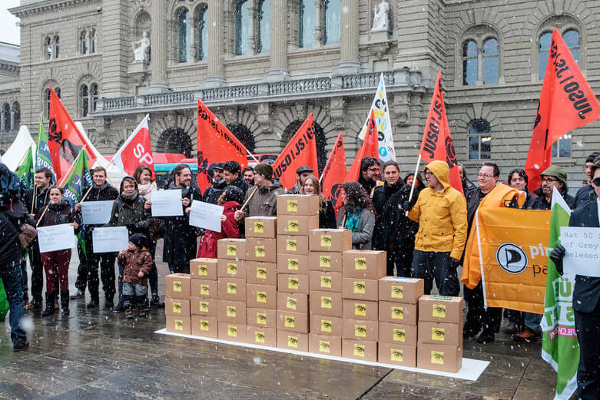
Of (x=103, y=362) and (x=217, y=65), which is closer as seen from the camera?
(x=103, y=362)

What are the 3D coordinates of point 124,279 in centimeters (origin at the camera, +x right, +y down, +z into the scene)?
(-248, 112, 809)

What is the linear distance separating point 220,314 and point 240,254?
0.76 metres

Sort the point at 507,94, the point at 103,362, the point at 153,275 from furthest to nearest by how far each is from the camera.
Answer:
1. the point at 507,94
2. the point at 153,275
3. the point at 103,362

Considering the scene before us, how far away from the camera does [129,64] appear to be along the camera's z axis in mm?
35452

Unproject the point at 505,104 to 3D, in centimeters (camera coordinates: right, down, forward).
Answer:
(994, -460, 2816)

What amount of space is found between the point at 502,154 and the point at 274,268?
2428 cm

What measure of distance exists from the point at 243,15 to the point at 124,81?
28.9 feet

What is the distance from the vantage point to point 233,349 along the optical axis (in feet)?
20.8

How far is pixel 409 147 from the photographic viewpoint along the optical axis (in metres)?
26.6

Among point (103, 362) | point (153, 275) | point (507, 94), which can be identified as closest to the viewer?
point (103, 362)

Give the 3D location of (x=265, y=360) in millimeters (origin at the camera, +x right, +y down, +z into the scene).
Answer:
(-358, 1662, 5957)

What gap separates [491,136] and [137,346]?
25.3m

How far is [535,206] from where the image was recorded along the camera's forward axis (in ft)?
24.0

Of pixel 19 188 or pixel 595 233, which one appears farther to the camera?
pixel 19 188

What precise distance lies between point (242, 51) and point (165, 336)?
27.3 meters

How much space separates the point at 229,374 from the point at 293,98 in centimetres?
2369

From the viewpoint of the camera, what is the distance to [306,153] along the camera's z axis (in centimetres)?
883

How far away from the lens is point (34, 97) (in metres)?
42.9

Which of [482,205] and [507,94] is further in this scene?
[507,94]

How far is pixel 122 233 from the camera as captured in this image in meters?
8.22

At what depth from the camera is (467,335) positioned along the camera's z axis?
22.8 ft

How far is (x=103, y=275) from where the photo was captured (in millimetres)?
8549
